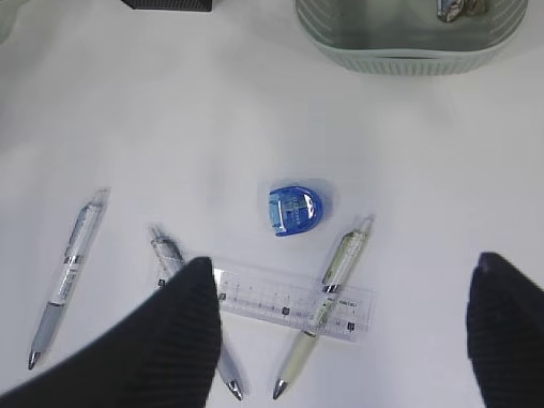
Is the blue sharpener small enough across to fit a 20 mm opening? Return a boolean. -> false
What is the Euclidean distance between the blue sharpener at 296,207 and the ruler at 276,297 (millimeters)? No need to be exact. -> 73 mm
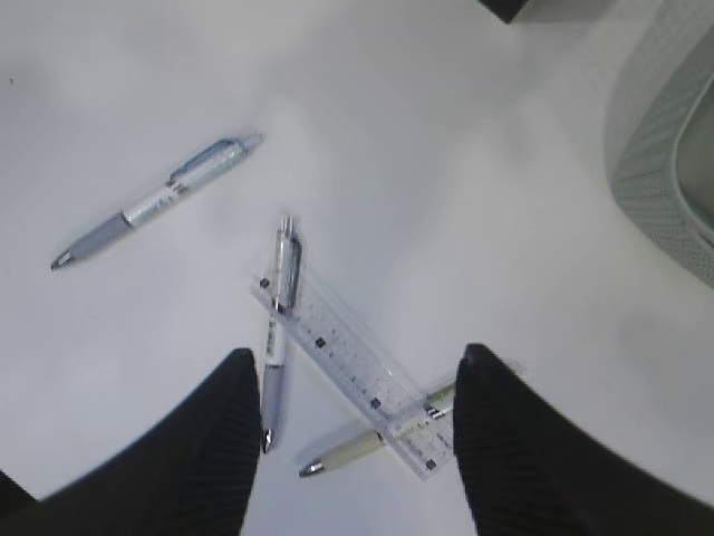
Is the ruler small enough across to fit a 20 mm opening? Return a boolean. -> false
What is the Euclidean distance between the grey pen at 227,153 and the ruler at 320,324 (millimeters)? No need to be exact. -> 121 mm
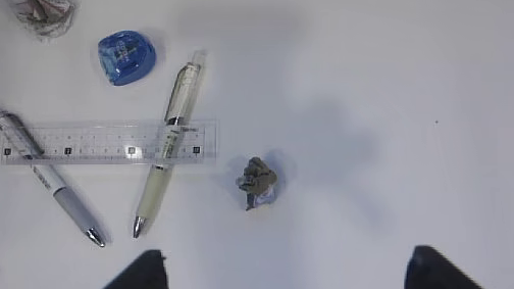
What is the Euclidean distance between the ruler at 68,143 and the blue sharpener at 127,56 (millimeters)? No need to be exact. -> 83 mm
